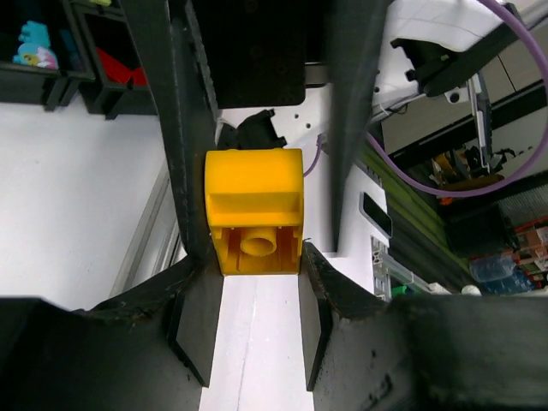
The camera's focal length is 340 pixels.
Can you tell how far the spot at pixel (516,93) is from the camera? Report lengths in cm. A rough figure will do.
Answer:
294cm
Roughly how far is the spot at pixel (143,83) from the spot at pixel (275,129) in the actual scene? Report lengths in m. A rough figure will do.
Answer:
0.21m
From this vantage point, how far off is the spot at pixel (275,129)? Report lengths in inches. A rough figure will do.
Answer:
19in
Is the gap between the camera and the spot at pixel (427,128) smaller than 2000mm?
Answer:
no
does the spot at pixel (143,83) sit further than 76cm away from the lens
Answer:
no
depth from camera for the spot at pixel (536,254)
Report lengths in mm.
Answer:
3942mm
